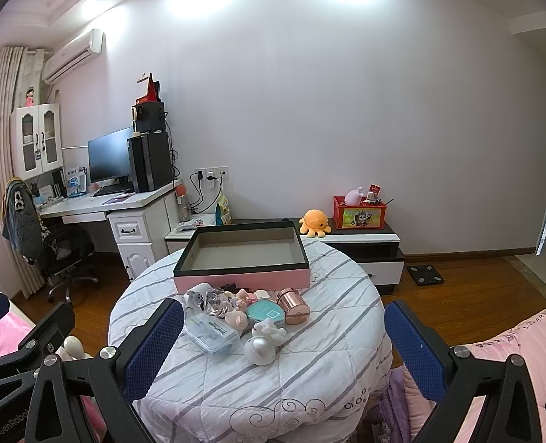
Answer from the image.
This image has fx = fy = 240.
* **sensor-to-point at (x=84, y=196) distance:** 5.5ft
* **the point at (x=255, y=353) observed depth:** 1.0ft
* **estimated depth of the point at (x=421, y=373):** 0.2ft
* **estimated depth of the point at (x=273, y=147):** 5.1ft
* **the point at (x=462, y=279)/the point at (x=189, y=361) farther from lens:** the point at (x=462, y=279)
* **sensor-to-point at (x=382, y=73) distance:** 4.3ft
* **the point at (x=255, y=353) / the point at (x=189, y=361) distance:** 0.4ft
